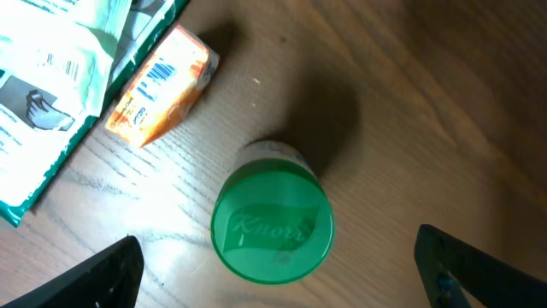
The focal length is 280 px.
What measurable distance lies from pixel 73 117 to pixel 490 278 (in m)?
0.240

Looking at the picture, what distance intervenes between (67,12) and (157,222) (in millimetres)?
160

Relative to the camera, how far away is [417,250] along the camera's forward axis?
3.33 inches

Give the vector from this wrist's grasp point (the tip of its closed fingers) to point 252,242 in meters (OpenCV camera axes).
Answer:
(-0.009, 0.012, 0.049)

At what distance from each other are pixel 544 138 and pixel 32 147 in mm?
397

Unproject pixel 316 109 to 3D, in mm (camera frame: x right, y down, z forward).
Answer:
(35, -34, 214)

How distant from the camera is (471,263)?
0.067 metres

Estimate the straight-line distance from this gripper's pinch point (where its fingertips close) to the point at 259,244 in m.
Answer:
0.051

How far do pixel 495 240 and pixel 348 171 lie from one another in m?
0.151

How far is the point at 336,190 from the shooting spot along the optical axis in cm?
22.9

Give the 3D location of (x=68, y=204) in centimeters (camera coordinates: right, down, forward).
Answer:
(-16.6, 4.3, 22.6)

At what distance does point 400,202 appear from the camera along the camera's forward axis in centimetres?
23.3

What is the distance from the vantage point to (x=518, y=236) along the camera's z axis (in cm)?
24.3

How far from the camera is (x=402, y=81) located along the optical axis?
0.211 m

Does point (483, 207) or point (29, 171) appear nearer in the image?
point (29, 171)

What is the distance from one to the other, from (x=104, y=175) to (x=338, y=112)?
0.632ft

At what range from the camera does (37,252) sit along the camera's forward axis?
234 millimetres

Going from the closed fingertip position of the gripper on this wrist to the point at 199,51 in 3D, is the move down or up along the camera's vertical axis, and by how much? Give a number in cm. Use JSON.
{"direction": "up", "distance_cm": 9.1}

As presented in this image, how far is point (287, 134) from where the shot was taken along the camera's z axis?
21.8cm

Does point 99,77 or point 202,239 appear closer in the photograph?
point 99,77

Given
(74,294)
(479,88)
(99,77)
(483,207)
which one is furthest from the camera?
(483,207)

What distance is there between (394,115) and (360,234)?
4.10 inches

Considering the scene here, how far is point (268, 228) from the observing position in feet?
0.467

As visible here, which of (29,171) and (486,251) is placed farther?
(486,251)

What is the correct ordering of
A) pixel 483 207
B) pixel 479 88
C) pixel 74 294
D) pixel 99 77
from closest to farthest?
pixel 74 294
pixel 99 77
pixel 479 88
pixel 483 207

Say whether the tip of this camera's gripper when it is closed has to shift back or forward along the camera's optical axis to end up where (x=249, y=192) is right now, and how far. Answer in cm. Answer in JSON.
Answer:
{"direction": "forward", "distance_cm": 4.4}

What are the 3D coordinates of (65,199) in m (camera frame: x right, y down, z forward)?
(-0.168, 0.039, 0.225)
